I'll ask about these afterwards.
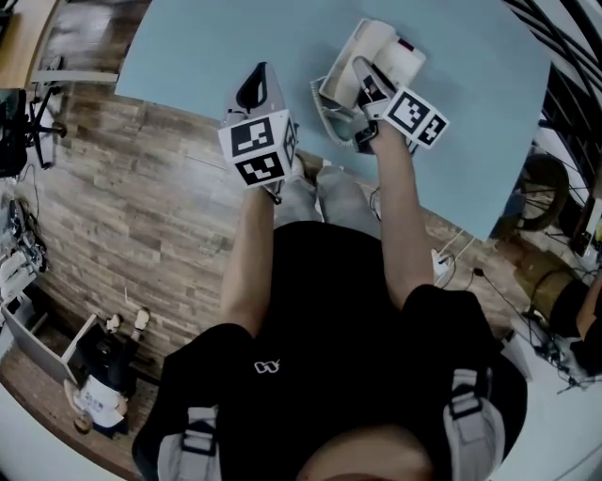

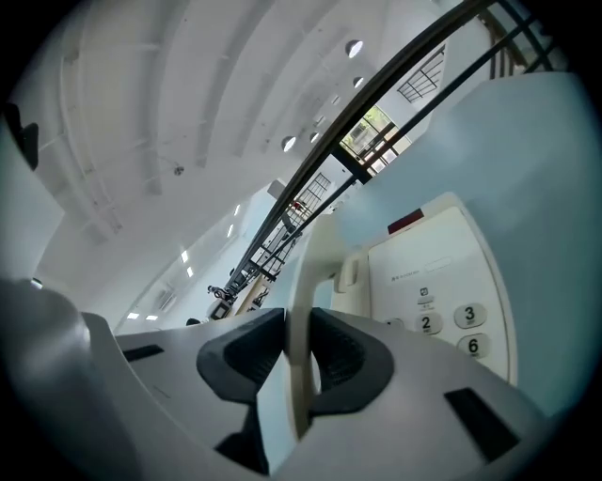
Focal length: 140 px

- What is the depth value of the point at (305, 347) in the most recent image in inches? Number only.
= 3.4
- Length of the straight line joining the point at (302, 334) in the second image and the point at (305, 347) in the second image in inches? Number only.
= 0.4
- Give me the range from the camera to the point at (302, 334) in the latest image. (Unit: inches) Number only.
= 3.5
